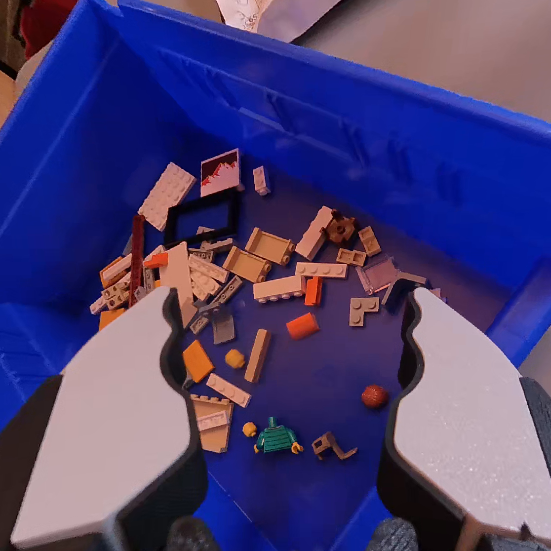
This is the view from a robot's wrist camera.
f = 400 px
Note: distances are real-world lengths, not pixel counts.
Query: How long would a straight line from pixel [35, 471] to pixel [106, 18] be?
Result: Close to 273 mm.
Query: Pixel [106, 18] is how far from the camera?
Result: 260 mm from the camera.
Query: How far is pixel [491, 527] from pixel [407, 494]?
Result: Around 14 mm.
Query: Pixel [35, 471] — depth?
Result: It's about 66 mm away.
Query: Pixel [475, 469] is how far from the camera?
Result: 64 mm, roughly.
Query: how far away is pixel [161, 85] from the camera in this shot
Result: 300 mm, roughly.
